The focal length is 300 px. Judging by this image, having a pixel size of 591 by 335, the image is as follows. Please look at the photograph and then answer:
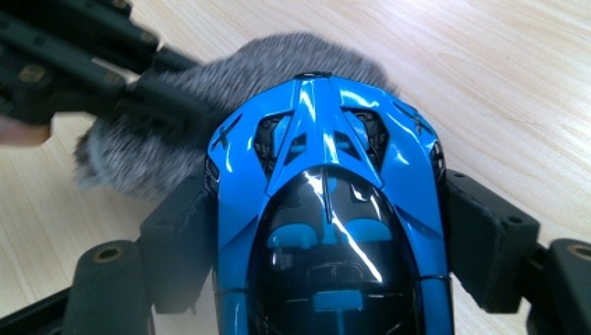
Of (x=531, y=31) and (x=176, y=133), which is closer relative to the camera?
(x=176, y=133)

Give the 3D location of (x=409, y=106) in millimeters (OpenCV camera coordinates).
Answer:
(29, -15, 77)

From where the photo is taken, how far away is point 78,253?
7.99 inches

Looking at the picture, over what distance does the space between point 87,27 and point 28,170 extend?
0.176 meters

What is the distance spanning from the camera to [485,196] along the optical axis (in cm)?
7.3

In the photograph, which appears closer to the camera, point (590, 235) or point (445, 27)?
point (590, 235)

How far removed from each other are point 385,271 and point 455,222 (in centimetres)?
2.6

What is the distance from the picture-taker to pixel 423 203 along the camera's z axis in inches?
2.73

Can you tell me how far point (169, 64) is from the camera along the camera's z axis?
0.129m

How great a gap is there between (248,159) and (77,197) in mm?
211

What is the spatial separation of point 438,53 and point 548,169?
0.381 ft

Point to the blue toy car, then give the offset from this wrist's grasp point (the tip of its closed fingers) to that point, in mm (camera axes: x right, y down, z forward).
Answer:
(328, 210), offset (-1, 3, -44)

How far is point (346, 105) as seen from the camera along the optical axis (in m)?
0.076

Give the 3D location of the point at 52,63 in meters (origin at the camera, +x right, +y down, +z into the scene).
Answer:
(-0.078, -0.033, 0.097)

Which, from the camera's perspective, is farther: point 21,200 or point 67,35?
point 21,200

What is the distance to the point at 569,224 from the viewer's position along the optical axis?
0.181 meters

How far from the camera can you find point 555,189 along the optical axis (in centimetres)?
19.0

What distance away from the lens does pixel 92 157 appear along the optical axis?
0.124 metres
